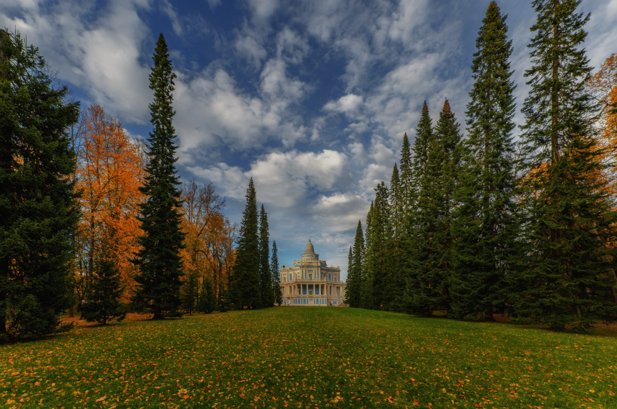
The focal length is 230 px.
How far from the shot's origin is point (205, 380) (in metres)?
6.41

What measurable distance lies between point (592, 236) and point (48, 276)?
2748cm

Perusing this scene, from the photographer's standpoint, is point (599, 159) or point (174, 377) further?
point (599, 159)

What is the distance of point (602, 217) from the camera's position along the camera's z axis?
12258 mm

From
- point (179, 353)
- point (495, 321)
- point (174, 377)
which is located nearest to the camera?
point (174, 377)

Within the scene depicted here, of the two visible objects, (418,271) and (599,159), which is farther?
(418,271)

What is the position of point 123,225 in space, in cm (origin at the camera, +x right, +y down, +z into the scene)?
(-1499, 169, 1866)

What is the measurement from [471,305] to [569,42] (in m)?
18.7

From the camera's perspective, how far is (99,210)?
1817 centimetres

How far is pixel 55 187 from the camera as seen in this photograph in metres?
11.0

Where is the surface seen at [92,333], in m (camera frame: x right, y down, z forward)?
(-10.81, 6.48, 11.53)

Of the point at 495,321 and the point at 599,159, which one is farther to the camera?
the point at 495,321

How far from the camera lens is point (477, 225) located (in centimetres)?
1823

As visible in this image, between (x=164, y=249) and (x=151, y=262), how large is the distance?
1269 mm

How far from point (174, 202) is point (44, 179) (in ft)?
29.4

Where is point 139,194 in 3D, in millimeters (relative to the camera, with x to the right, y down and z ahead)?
(-15318, -907, 20797)

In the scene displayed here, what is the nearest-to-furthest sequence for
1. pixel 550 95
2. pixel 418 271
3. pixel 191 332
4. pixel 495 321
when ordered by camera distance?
pixel 191 332 < pixel 550 95 < pixel 495 321 < pixel 418 271

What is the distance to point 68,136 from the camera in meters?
11.9

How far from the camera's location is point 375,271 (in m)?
34.2

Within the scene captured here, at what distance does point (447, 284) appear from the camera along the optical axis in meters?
20.8

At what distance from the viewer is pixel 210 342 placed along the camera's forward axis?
10438 millimetres

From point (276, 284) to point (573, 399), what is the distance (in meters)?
51.8

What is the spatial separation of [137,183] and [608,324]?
120 ft
